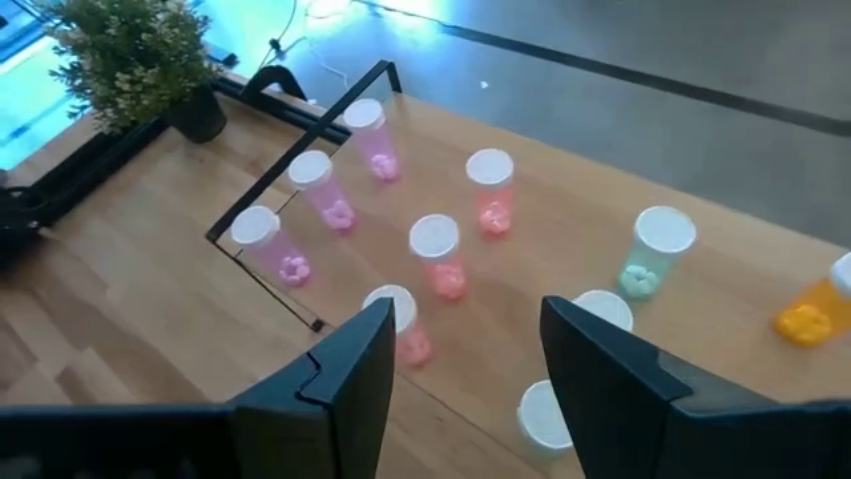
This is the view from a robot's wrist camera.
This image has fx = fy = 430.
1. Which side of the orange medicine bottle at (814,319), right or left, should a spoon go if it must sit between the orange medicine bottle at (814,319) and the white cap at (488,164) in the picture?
Left
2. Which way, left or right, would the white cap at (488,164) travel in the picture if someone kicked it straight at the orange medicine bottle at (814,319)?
Right
